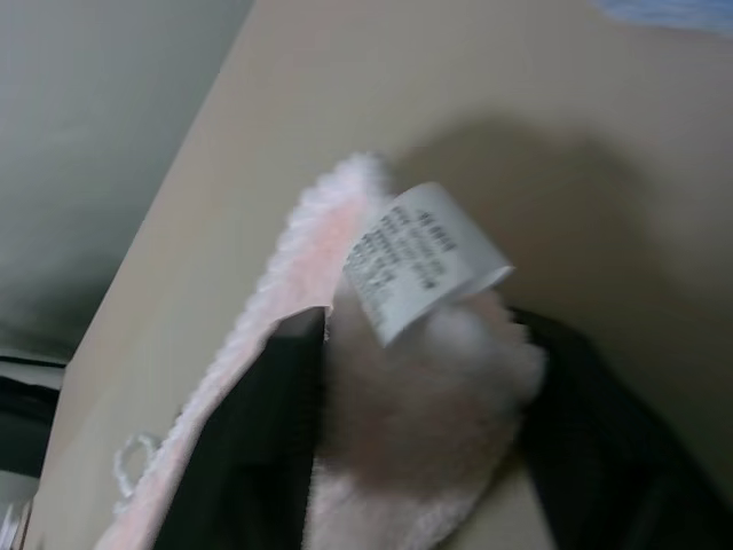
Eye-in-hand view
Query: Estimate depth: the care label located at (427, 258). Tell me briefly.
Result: 2.9 inches, roughly.
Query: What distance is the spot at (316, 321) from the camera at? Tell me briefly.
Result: 3.3 inches, roughly.
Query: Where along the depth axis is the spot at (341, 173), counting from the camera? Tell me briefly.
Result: 5.0 inches from the camera.
